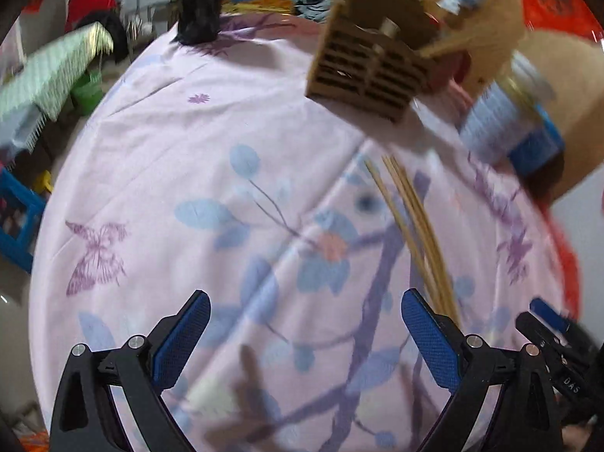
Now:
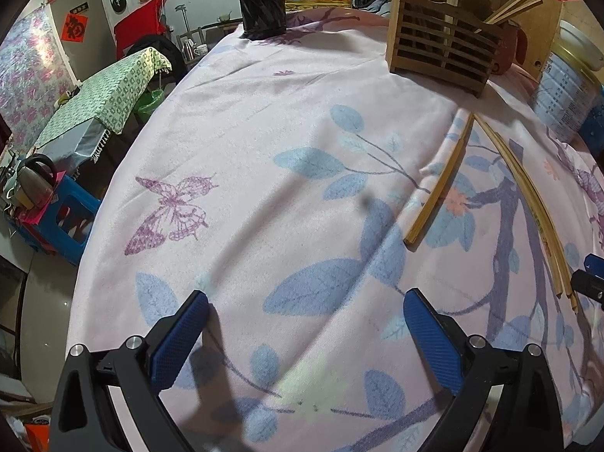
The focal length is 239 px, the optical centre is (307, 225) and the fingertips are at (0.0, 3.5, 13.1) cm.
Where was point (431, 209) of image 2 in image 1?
[307, 258]
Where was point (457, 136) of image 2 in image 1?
[354, 176]
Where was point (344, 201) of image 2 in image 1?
[228, 254]
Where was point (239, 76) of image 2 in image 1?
[156, 101]
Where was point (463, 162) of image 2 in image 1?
[352, 205]
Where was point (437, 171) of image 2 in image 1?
[322, 217]
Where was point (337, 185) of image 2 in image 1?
[225, 237]
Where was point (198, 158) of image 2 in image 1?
[114, 204]
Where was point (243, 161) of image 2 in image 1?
[150, 210]
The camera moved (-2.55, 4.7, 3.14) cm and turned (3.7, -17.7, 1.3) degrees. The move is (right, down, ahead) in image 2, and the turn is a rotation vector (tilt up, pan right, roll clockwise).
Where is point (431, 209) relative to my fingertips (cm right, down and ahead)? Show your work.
Match in image 1: (307, 258)
Lens distortion: significant, but it mostly cancels in the depth
Corrected for the turn = (307, 258) rotated by (-3.7, 17.7, -1.3) degrees = (385, 275)
Parallax in y = 275 - 209 = 66 px
Pixels from centre = 275 - 225 = 50 px
Depth = (focal length * move down - pixels from centre * move ahead) / parallax = (239 * 4.7 - 50 * 3.14) / 66 = (1123.3 - 157) / 66 = 966.3 / 66 = 14.6 cm
Right of the camera ≈ 8.4 cm
Down from the camera ≈ -1.1 cm
Offset = (right, down, depth) - fingertips = (8.4, -1.1, 14.6) - (0.0, 3.5, 13.1) = (8.4, -4.6, 1.5) cm
If I closed now, would that point be between the fingertips? no
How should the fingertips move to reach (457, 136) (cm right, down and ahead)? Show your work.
Match in image 1: (354, 176)
Lens distortion: too large to triangulate
Depth ≈ 18.3 cm
Right of the camera ≈ 14.3 cm
Down from the camera ≈ -8.5 cm
Offset = (right, down, depth) - fingertips = (14.3, -8.5, 18.3) - (0.0, 3.5, 13.1) = (14.3, -12.0, 5.2) cm
If I closed now, would that point be between the fingertips? no
